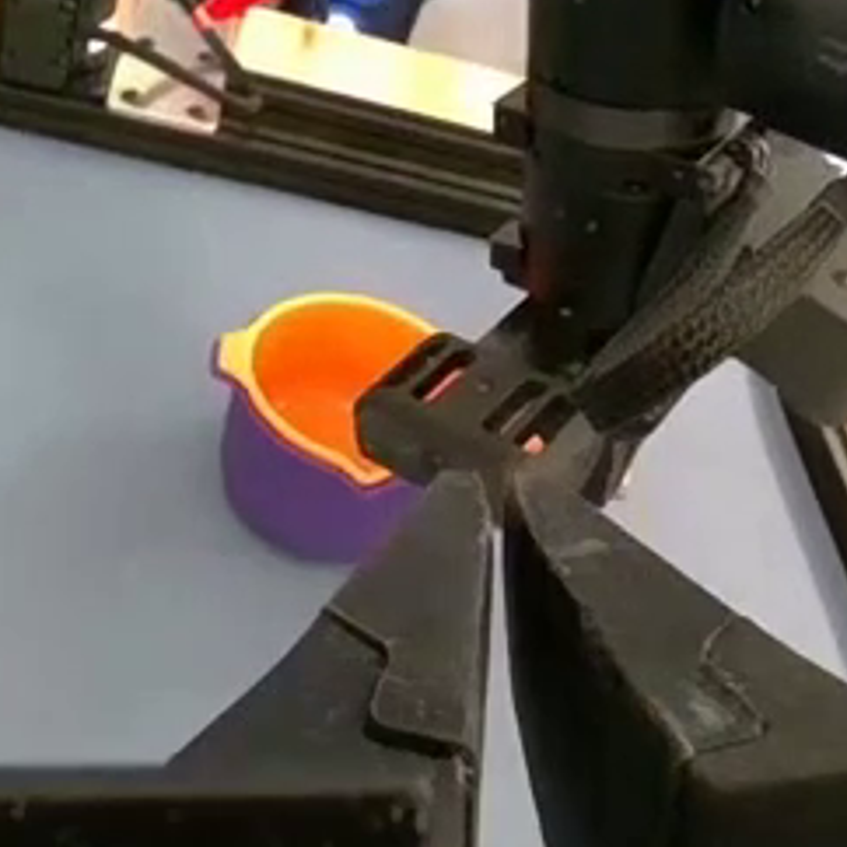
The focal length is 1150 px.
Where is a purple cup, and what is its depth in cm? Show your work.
Pixel: (306, 488)
Endpoints: (304, 557), (328, 296)
Size in the image = √((328 - 304)² + (557 - 296)²) = 262 px
Physical size ≈ 8.8 cm
Distance from the camera = focal length × physical size / size in the image = 1150 × 8.8 / 262 = 38.6 cm
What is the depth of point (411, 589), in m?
0.080
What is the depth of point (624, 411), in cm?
26.7
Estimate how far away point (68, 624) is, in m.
0.338
